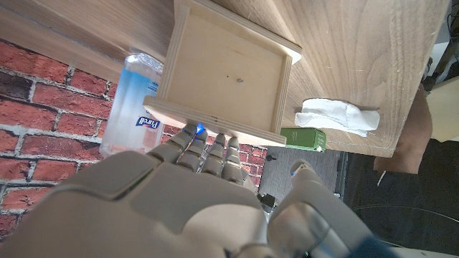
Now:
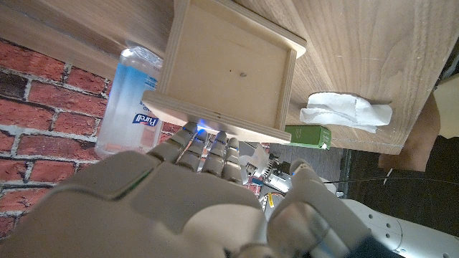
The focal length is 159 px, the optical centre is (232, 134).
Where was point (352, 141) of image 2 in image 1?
[347, 144]
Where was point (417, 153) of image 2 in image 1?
[410, 156]
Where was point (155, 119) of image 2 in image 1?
[157, 122]
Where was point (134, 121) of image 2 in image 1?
[137, 124]
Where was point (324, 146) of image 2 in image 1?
[319, 149]
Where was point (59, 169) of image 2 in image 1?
[61, 168]
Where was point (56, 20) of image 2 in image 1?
[64, 28]
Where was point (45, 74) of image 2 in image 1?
[49, 77]
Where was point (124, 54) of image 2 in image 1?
[129, 60]
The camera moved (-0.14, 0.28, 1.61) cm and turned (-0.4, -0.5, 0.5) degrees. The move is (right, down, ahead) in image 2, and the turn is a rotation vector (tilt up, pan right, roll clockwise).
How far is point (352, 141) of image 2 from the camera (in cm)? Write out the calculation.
Same point in image 1: (347, 144)
Lens distortion: small
Without the rotation = (347, 144) rotated by (0.4, 0.5, -0.5) degrees = (349, 142)
Disparity in x = 349 - 352 = -3 px, too small to triangulate
Depth ≈ 60.8 cm
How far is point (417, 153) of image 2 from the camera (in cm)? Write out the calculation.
Same point in image 1: (410, 156)
Lens distortion: small
Without the rotation = (410, 156) rotated by (0.4, 0.5, -0.5) degrees = (413, 154)
Disparity in x = 413 - 417 = -4 px, too small to triangulate
Depth ≈ 72.2 cm
